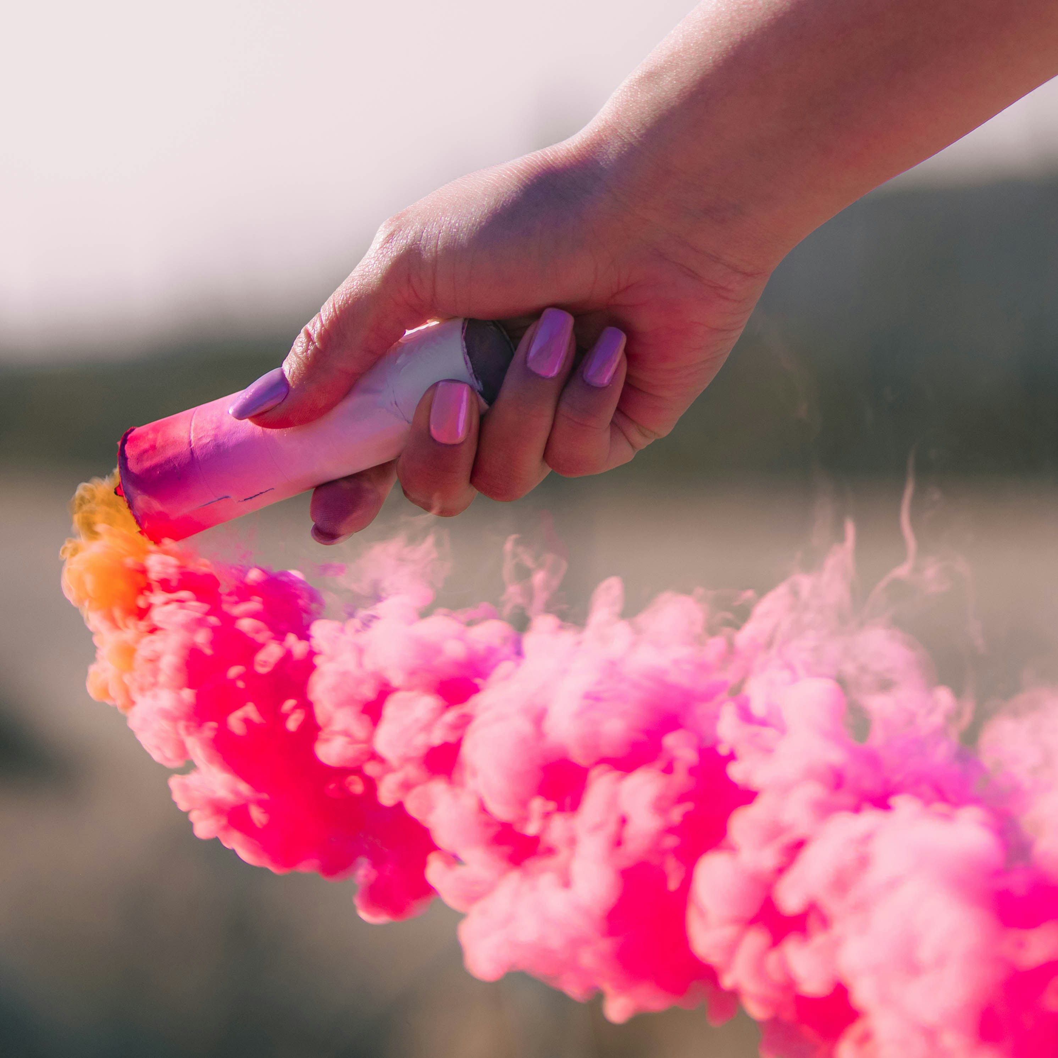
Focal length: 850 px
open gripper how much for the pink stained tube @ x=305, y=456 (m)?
0.032 metres
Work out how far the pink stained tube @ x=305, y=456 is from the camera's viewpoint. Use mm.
227 millimetres
